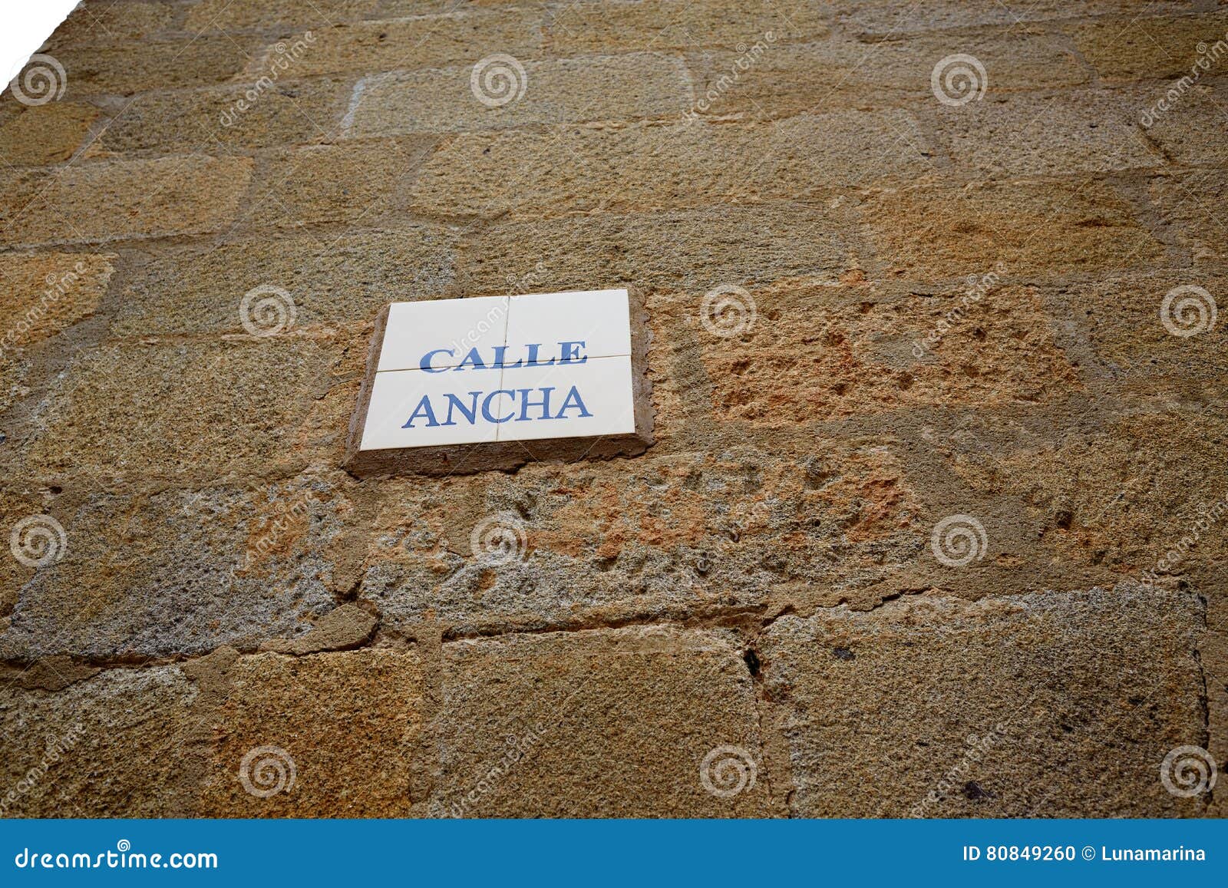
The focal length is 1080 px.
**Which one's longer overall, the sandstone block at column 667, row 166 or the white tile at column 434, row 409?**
sandstone block

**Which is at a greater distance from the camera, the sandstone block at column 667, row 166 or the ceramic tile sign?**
sandstone block

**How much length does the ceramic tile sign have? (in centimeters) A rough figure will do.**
31

